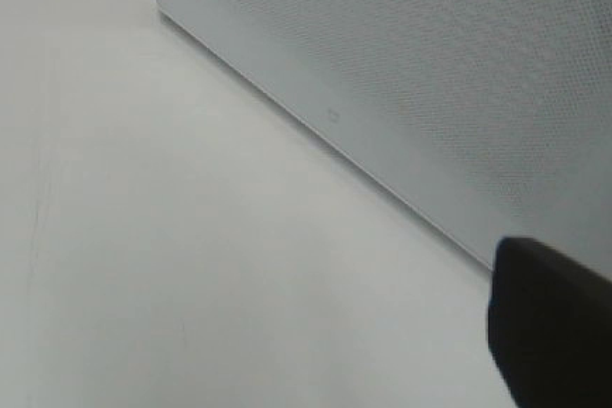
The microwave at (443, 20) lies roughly 25.4cm from the fingertips.
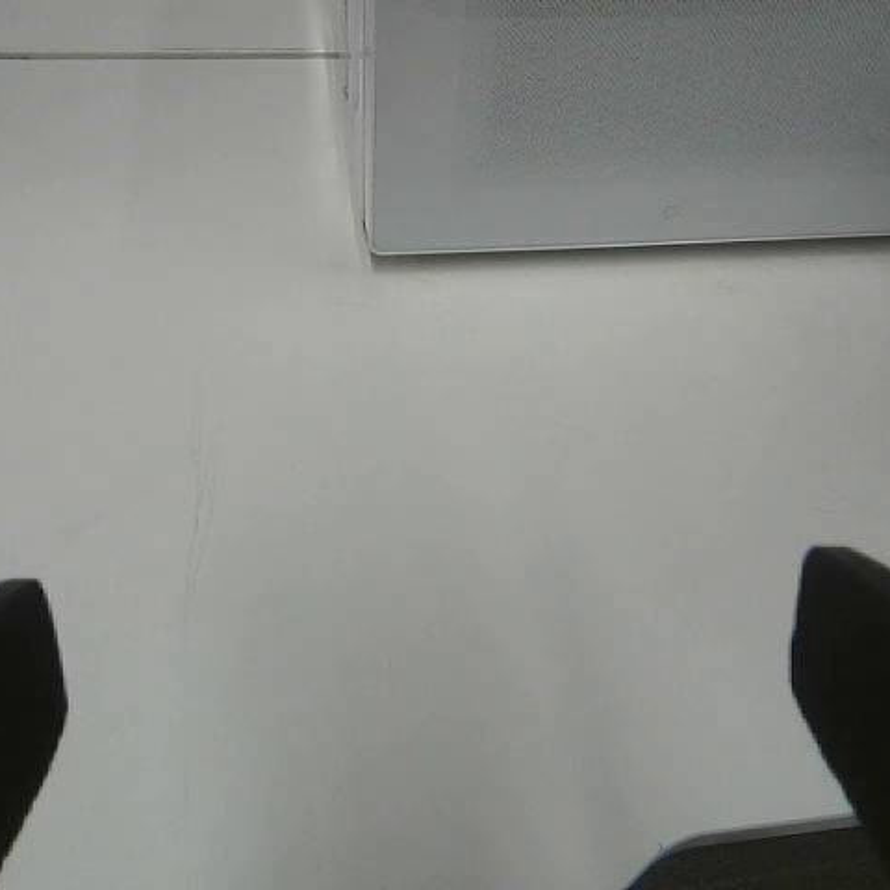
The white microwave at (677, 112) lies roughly 41.1cm from the fingertips.
